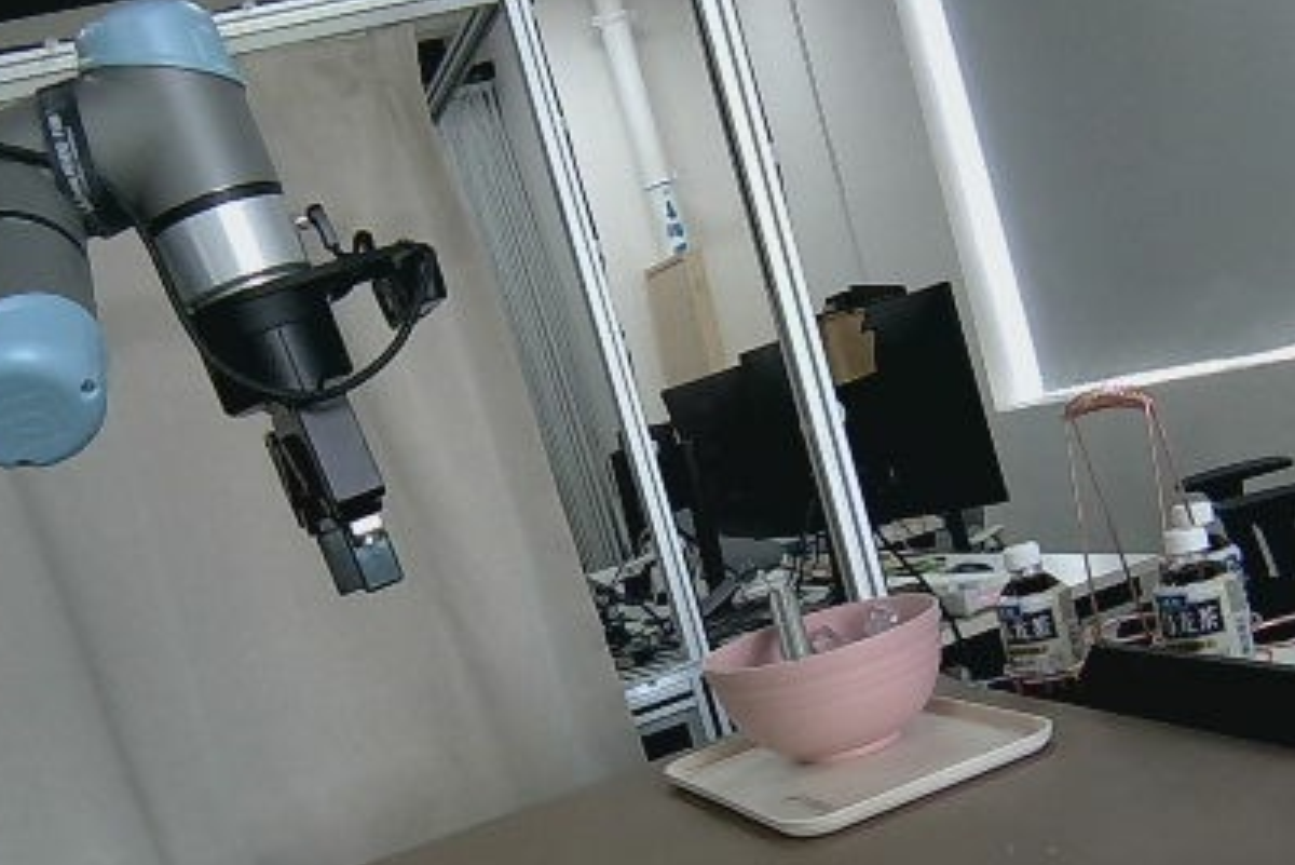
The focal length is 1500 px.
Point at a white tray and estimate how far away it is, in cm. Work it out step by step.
Pixel: (953, 743)
Edges: (706, 799), (1050, 733)
Apparent span = √((1050 - 706)² + (799 - 733)²) = 350 px
Actual span ≈ 26.1 cm
Depth = focal length · actual span / apparent span = 1500 · 26.1 / 350 = 111.9 cm
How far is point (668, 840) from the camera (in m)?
1.107
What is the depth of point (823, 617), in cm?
131.0
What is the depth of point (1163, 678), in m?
1.047
